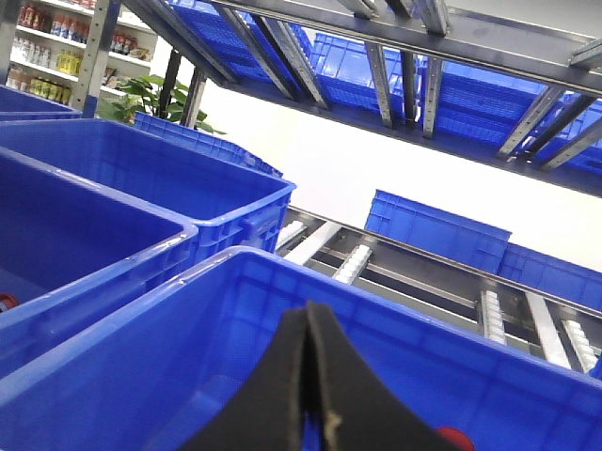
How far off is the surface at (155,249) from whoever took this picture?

around 40.6 cm

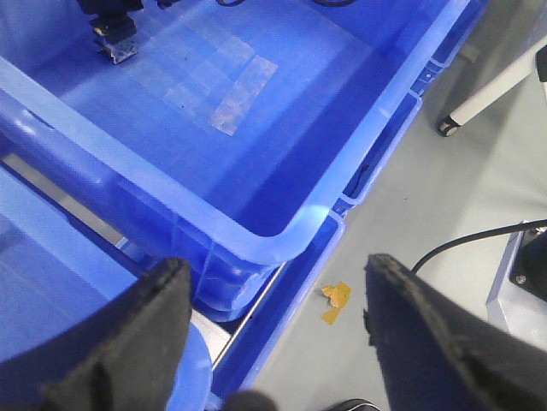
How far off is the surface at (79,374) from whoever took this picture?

around 6.5 cm

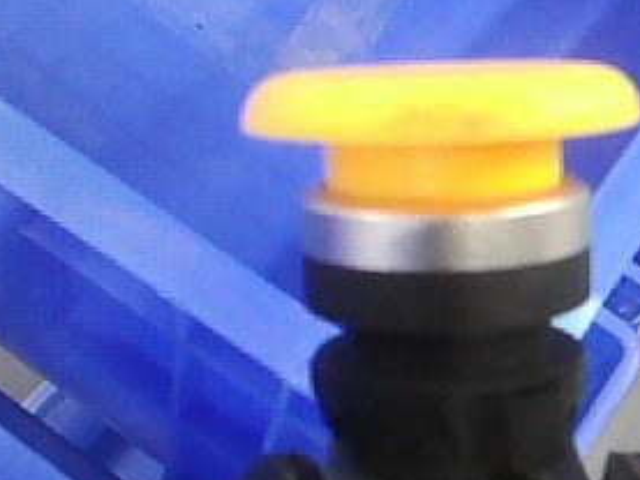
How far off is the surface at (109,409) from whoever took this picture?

around 33.1 cm

